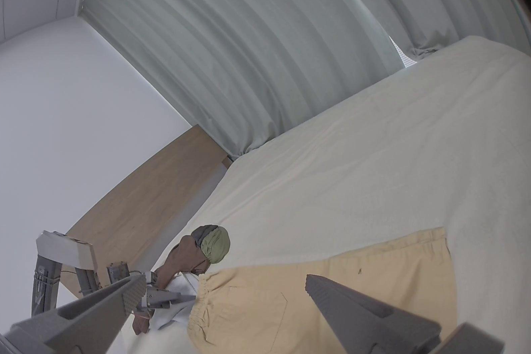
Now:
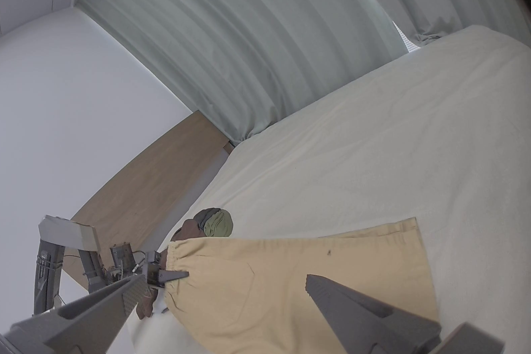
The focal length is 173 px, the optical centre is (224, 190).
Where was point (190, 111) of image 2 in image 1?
[189, 125]
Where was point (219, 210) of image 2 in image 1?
[216, 227]
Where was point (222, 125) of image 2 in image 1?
[220, 140]
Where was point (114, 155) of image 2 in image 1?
[112, 168]
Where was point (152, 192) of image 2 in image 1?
[150, 206]
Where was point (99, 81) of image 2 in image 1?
[100, 93]
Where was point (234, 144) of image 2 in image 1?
[232, 158]
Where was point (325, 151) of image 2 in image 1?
[322, 171]
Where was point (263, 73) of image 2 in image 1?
[262, 89]
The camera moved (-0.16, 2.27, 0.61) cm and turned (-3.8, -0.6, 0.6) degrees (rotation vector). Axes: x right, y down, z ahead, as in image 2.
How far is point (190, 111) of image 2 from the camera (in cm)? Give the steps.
Same point in image 1: (189, 125)
Lens distortion: too large to triangulate
Depth ≈ 144.2 cm
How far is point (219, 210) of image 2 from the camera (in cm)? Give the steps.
Same point in image 1: (216, 227)
Lens distortion: small
Corrected for the turn = (216, 227) rotated by (3.8, 0.6, -0.6) degrees = (218, 215)
Parallax in y = 215 − 210 = 5 px, too small to triangulate
Depth ≈ 68.1 cm
